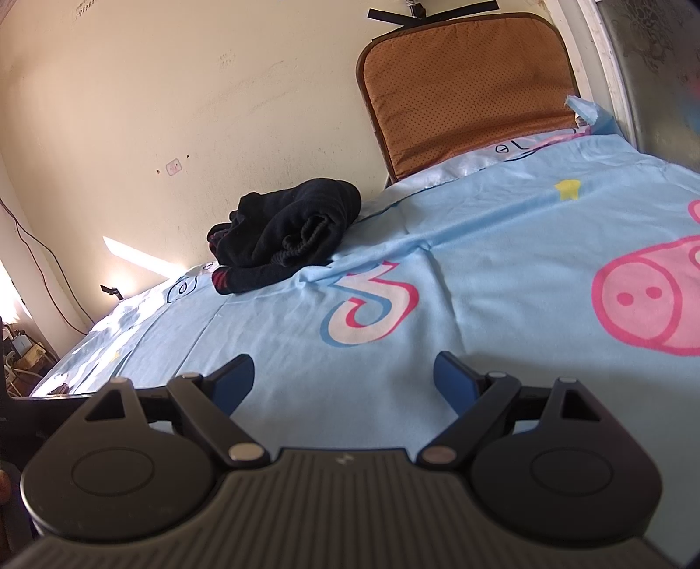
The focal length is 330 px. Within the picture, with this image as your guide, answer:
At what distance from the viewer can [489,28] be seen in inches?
10.36

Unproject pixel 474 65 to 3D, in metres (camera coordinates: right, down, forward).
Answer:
(0.146, -0.251, 0.288)

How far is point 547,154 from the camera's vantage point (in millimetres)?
289

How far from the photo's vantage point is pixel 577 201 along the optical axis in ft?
0.636

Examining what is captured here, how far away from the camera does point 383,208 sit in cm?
39.6

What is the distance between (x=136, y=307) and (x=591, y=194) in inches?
27.59

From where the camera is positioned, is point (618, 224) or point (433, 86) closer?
point (618, 224)

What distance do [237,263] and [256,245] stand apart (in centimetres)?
3.1

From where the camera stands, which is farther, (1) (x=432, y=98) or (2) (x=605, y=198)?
(1) (x=432, y=98)

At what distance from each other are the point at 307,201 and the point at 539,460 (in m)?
0.295

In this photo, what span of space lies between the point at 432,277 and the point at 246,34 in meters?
0.391

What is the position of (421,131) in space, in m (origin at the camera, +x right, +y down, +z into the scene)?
(0.085, -0.176, 0.337)

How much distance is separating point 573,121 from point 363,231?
30.8cm

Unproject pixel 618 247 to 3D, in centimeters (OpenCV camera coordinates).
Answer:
(15.5, -2.2, 13.6)

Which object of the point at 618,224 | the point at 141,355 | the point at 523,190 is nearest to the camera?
the point at 618,224

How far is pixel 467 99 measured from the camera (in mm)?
308

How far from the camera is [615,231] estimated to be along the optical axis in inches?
5.80

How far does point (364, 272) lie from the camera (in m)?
0.258

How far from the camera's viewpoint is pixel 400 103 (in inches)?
12.82

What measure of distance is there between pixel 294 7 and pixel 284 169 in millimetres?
227

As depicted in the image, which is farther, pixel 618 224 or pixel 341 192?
pixel 341 192

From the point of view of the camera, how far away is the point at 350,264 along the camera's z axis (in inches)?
10.78

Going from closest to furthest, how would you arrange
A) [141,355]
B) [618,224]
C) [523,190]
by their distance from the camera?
[618,224], [523,190], [141,355]
